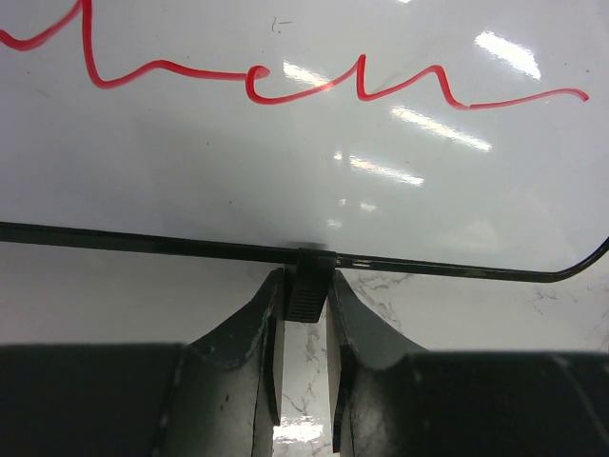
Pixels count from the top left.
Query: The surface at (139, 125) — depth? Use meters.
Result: around 0.133 m
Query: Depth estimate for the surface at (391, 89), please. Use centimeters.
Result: around 15.7 cm
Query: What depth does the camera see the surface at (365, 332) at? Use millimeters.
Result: around 90 mm
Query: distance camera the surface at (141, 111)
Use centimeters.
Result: around 13.3 cm
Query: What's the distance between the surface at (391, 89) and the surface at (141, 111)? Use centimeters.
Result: around 9.9 cm
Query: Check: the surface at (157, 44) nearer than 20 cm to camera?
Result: yes
